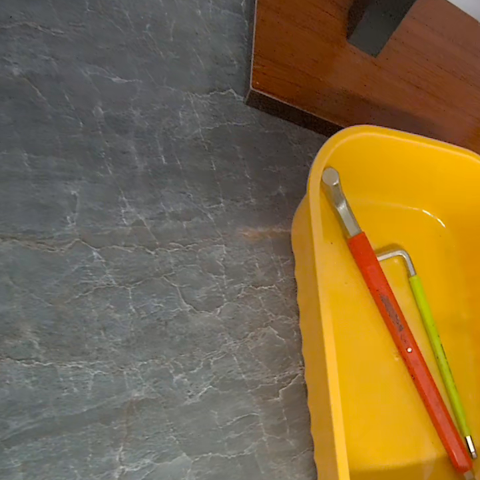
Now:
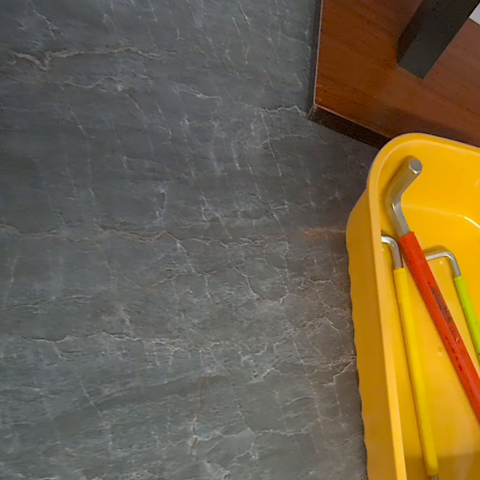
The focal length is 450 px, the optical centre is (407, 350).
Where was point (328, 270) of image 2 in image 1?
[272, 274]
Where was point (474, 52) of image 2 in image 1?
[432, 26]
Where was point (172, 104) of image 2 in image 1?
[83, 90]
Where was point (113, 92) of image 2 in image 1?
[8, 77]
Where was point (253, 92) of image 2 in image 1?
[180, 75]
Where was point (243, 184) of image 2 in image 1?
[171, 182]
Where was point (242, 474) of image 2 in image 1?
out of view
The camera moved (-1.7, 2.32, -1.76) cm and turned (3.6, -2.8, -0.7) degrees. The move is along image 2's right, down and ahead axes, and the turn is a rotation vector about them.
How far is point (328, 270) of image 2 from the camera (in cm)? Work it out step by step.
Match in image 1: (272, 274)
Lens distortion: small
Corrected for the turn = (272, 274) rotated by (-3.6, 2.8, 0.7) degrees = (297, 302)
Parallax in y = 302 - 270 = 32 px
Pixels from centre = 302 - 350 = -48 px
Depth = (focal length × move down - pixels from centre × move ahead) / parallax = (450 × 2.32 - (-48) × (-1.76)) / 32 = (1044 - 84.48) / 32 = 959.52 / 32 = 30.0 cm
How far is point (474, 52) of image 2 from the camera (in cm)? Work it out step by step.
Match in image 1: (432, 26)
Lens distortion: small, but non-square pixels can throw off triangulation
Depth ≈ 39.9 cm
